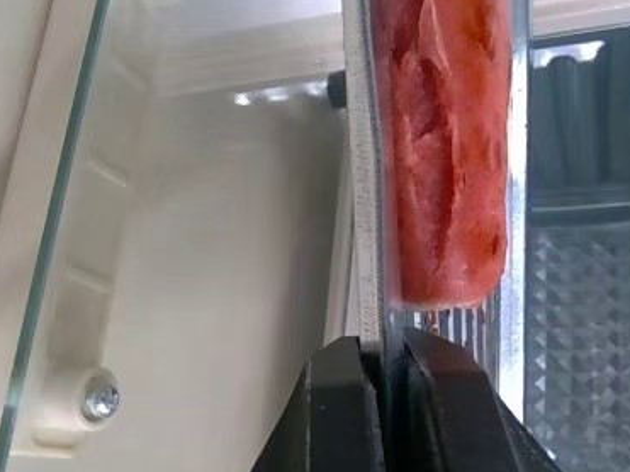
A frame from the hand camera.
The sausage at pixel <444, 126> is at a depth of 8.7 centimeters.
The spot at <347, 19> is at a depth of 9.1 centimeters.
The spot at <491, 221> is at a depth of 8.6 centimeters.
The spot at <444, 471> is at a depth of 6.2 centimeters.
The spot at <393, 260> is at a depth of 8.6 centimeters.
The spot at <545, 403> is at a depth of 36.9 centimeters.
